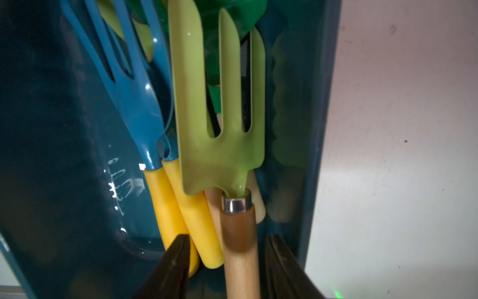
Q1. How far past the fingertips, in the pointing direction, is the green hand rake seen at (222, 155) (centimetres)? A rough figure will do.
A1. ~2 cm

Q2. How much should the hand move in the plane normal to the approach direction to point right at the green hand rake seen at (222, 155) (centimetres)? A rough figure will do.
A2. 1 cm left; 4 cm up

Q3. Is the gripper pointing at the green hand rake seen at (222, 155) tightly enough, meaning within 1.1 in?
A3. Nope

